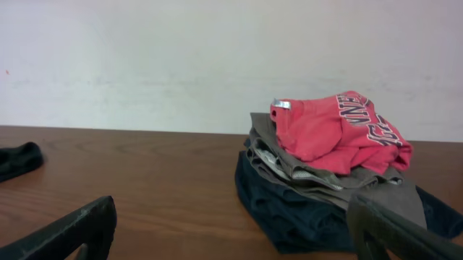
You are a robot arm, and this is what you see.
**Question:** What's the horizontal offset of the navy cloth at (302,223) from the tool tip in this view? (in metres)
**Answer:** right: 0.095 m

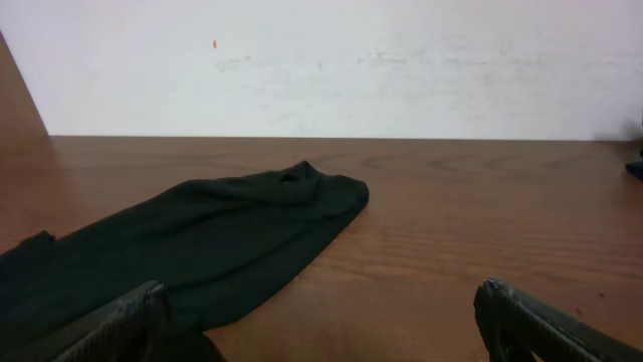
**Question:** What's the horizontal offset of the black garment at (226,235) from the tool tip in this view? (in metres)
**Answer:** left: 0.107 m

